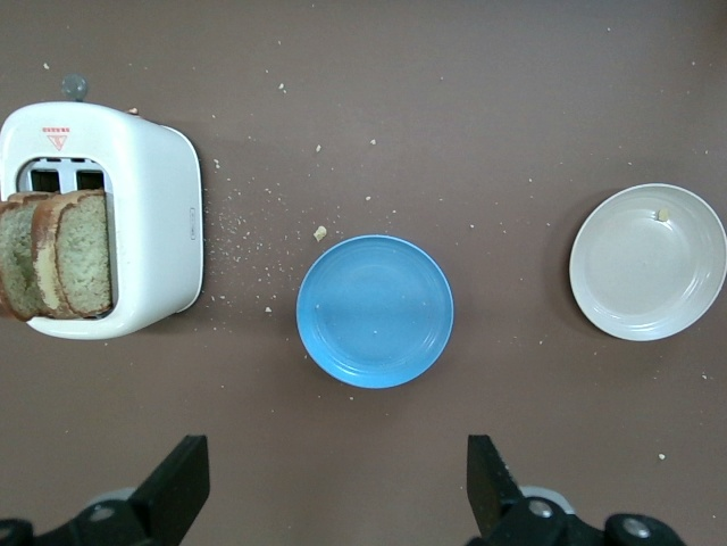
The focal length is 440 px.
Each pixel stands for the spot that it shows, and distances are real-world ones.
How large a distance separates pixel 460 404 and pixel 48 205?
0.51 meters

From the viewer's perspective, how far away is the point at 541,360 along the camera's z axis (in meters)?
0.59

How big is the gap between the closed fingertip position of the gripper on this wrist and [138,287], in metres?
0.33

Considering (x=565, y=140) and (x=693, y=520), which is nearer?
(x=565, y=140)

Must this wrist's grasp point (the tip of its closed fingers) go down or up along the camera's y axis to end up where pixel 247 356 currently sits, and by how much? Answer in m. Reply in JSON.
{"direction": "down", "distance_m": 0.043}

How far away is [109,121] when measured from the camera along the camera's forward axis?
0.39 m

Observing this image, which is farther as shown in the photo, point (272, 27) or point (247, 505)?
point (247, 505)

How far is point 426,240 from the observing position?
567 mm

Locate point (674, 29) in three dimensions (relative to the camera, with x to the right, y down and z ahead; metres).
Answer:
(0.370, -0.300, 0.528)

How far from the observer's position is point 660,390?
59.3cm

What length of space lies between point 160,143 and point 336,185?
0.20 m

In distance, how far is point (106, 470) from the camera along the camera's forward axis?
616 millimetres

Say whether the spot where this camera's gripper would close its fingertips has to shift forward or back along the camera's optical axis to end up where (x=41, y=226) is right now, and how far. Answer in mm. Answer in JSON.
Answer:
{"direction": "forward", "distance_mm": 171}

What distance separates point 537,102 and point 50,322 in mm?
589

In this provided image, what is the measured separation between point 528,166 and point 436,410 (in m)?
0.34

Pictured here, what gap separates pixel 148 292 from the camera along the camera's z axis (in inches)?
16.94

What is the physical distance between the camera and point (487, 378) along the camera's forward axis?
0.59 m

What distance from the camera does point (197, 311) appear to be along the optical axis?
0.58 m

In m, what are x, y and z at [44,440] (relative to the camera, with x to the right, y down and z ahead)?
(-0.451, 0.227, 0.610)

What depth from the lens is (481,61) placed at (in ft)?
1.75

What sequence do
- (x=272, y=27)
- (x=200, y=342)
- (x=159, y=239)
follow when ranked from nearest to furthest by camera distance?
(x=159, y=239) < (x=272, y=27) < (x=200, y=342)

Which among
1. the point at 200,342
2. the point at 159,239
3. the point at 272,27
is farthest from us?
the point at 200,342

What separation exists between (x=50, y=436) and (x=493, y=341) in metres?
0.63

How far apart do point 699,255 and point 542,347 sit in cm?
22.5

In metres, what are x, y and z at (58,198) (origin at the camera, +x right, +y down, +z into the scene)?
(-0.252, -0.065, 0.356)

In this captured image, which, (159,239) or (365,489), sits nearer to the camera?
(159,239)

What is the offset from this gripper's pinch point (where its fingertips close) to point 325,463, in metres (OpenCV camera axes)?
(-0.048, 0.196, 0.448)
